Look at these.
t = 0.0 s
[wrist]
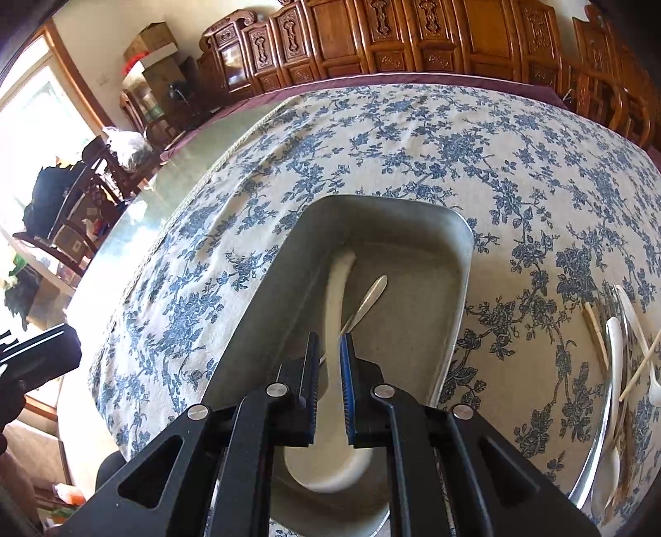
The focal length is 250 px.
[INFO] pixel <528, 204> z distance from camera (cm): 19.2
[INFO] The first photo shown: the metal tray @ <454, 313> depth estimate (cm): 16.6
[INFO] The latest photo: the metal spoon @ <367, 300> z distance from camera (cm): 19.3
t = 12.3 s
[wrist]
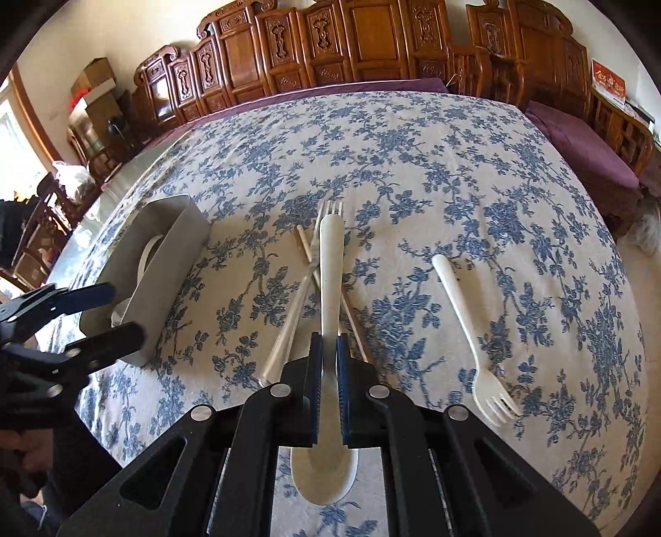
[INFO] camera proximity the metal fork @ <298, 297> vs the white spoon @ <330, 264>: white spoon
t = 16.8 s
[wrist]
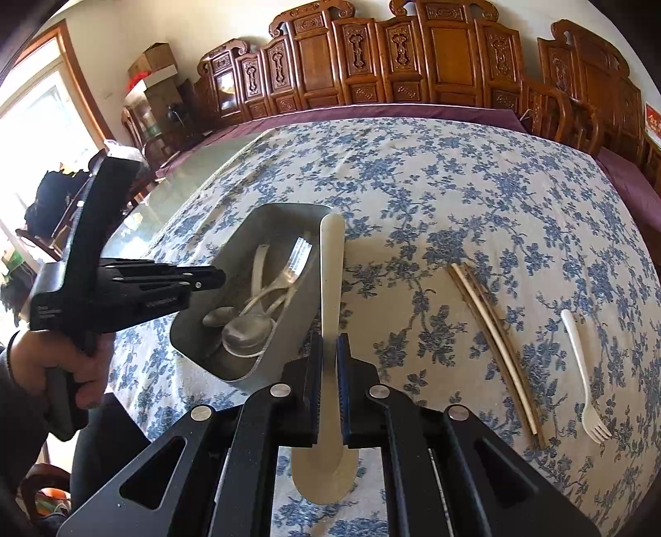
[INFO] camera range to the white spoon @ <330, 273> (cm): 13.7
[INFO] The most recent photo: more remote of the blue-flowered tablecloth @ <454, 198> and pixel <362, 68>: pixel <362, 68>
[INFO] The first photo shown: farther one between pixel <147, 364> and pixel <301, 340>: pixel <147, 364>
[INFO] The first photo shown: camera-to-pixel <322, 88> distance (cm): 89.0
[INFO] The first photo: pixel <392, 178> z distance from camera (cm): 26.1
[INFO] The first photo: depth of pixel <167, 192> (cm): 47.0
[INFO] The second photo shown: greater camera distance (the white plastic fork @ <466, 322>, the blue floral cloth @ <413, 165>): blue floral cloth
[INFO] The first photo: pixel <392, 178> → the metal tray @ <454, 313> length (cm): 16.7
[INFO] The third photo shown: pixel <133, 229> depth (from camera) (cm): 56.6
